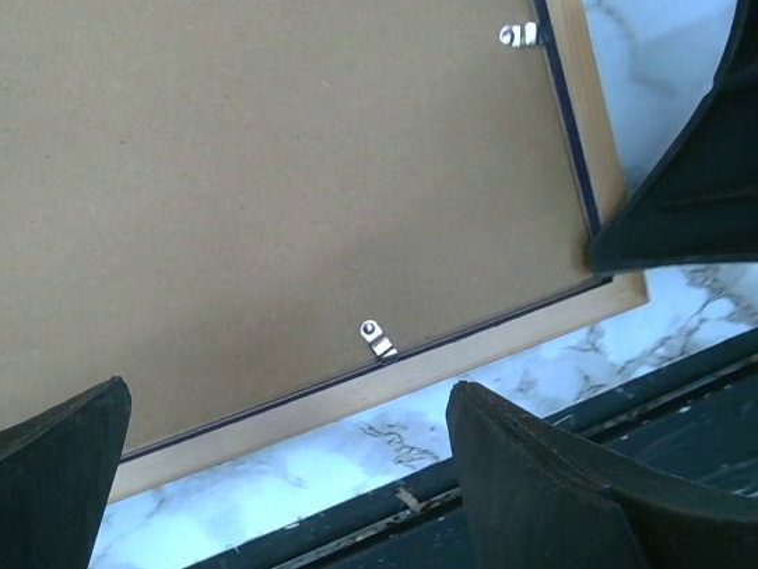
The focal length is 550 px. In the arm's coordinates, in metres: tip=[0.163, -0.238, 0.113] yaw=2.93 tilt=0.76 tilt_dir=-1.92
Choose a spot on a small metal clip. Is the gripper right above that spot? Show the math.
Small metal clip: pixel (371, 332)
Spot straight below the gripper: (272, 343)
Gap right in the image ≈ 0.046 m
Gap up in the image ≈ 0.004 m
Image right, in the arm's axes = (cos(yaw), sin(yaw)) = (cos(2.93), sin(2.93)) = (-0.978, 0.210)
Image up, in the arm's axes = (-sin(yaw), cos(yaw)) = (-0.210, -0.978)
Move = gap right × image right + gap up × image up = 0.046 × (-0.978, 0.210) + 0.004 × (-0.210, -0.978) = (-0.046, 0.006) m
Goal = tip + move = (0.163, -0.238) + (-0.046, 0.006) = (0.117, -0.232) m
Length of the move = √((-0.046)² + 0.006²) = 0.046 m
Lined up (within 0.02 m)? 0.046 ≥ 0.02, so no
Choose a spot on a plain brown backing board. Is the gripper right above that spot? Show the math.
Plain brown backing board: pixel (168, 189)
Spot straight below the gripper: (272, 343)
Gap right in the image ≈ -0.043 m
Gap up in the image ≈ 0.067 m
Image right, in the arm's axes = (cos(yaw), sin(yaw)) = (cos(2.93), sin(2.93)) = (-0.978, 0.210)
Image up, in the arm's axes = (-sin(yaw), cos(yaw)) = (-0.210, -0.978)
Move = gap right × image right + gap up × image up = -0.043 × (-0.978, 0.210) + 0.067 × (-0.210, -0.978) = (0.028, -0.075) m
Goal = tip + move = (0.163, -0.238) + (0.028, -0.075) = (0.191, -0.313) m
Length of the move = √(0.028² + (-0.075)²) = 0.080 m
Lined up (within 0.02 m)? 0.080 ≥ 0.02, so no
